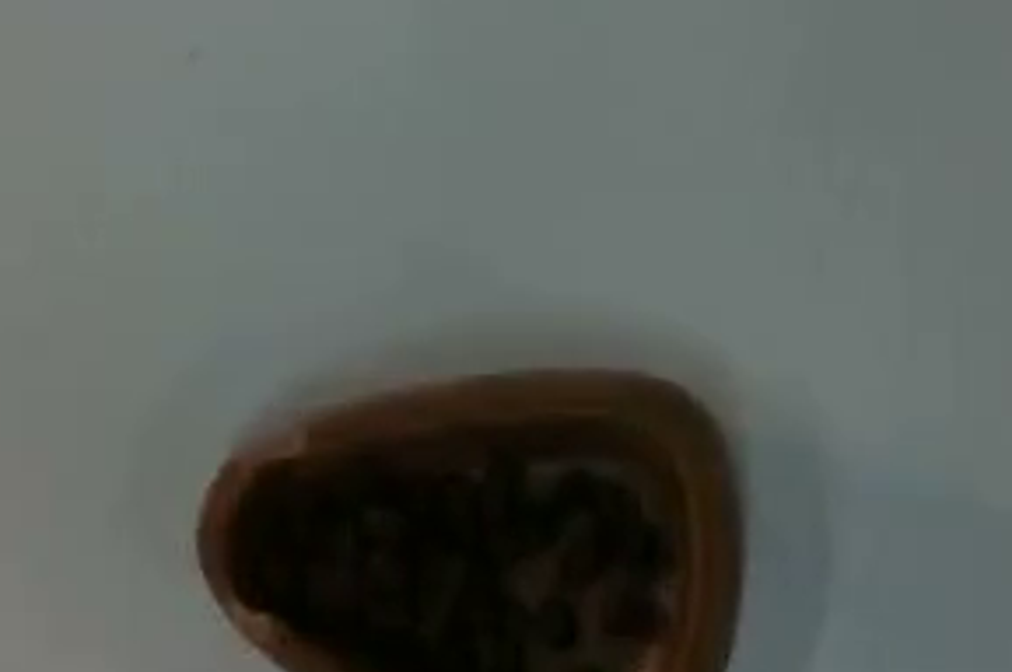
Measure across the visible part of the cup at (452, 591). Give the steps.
True span ≈ 9.2 cm
Edges: (211, 591), (740, 591)
Span in the image = 740 − 211 = 529 px
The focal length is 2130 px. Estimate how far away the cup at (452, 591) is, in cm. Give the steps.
Distance = focal length × true span / span in the image = 2130 × 9.2 / 529 = 37.0 cm
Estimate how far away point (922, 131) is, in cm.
38.4
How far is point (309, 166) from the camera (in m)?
0.395
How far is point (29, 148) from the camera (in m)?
0.401
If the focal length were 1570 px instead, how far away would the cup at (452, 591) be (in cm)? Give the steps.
Distance = focal length × true span / span in the image = 1570 × 9.2 / 529 = 27.3 cm
